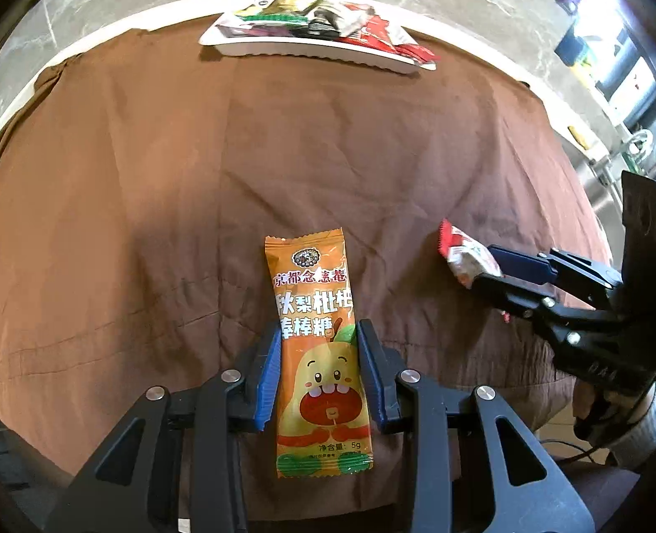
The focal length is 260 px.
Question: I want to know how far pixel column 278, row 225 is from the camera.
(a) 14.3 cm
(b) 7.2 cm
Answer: (a)

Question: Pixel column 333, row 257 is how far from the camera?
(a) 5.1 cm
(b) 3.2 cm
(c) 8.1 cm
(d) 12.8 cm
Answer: (d)

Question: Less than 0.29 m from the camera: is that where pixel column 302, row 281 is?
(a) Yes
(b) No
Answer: (a)

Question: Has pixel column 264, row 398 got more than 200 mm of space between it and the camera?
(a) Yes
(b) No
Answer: (b)

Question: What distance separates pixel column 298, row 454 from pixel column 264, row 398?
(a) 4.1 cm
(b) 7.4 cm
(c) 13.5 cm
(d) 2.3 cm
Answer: (a)

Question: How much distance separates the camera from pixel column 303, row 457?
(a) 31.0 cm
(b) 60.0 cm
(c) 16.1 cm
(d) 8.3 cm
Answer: (d)

